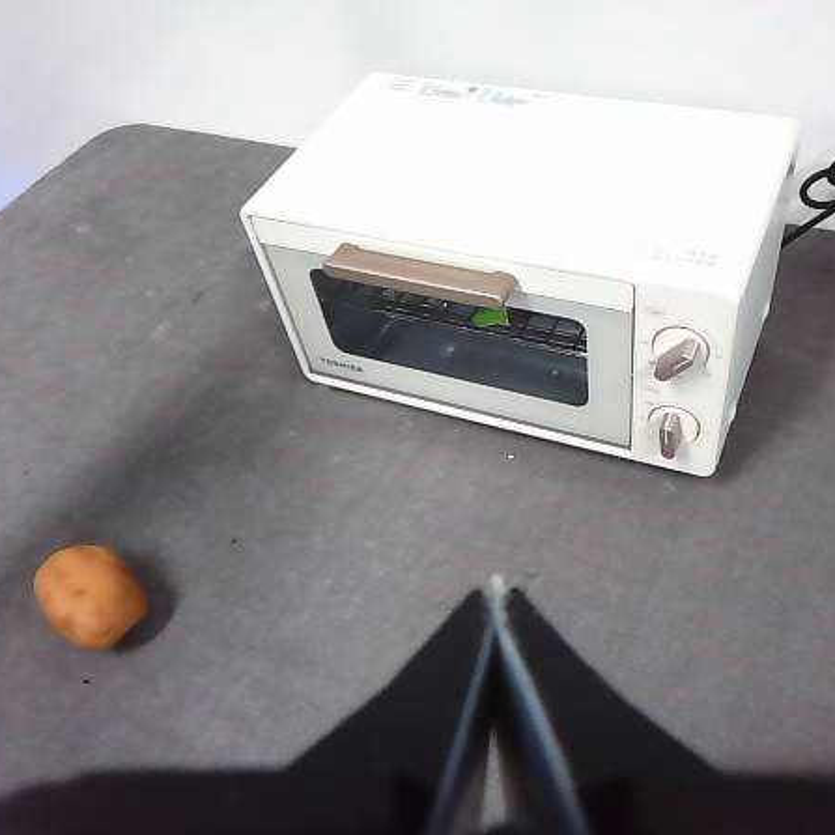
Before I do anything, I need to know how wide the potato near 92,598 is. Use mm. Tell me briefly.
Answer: A grasp on the potato near 92,598 requires a jaw opening of about 79 mm.
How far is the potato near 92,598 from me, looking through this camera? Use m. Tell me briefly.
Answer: In camera coordinates, the potato near 92,598 has a depth of 0.584 m.
